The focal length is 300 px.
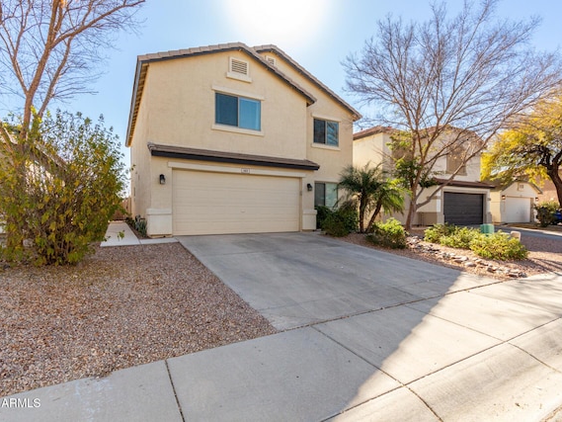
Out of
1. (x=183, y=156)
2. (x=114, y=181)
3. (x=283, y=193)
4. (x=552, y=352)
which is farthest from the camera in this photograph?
(x=283, y=193)

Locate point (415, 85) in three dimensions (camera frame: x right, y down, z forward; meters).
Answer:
(5.06, -4.73, 11.23)

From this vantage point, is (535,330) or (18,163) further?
(18,163)

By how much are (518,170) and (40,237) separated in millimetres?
25136

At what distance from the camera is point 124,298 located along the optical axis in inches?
182

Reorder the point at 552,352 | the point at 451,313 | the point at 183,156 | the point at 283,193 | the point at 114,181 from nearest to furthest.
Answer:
the point at 552,352 → the point at 451,313 → the point at 114,181 → the point at 183,156 → the point at 283,193

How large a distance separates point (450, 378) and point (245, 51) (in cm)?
1250

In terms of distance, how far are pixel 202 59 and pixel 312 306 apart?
10.4 meters

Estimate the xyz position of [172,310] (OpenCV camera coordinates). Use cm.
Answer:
(-154, 142, 431)

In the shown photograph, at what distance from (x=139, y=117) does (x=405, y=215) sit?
1533 cm

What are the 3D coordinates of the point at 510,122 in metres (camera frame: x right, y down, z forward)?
(8.44, -3.28, 10.91)

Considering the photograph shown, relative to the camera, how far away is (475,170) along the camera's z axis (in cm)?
2148

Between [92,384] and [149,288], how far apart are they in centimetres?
256

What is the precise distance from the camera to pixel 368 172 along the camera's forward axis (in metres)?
12.2

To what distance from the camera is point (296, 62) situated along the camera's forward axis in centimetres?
1510

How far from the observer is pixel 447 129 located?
1261 cm

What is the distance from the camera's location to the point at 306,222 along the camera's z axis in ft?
43.1

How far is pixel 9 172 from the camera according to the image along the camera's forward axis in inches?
204

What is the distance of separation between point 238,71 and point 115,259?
8617 millimetres

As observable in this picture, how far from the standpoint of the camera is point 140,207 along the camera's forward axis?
13.5 m

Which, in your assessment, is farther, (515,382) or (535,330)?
(535,330)

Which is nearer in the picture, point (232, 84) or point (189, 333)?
point (189, 333)

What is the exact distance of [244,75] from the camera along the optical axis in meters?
12.1
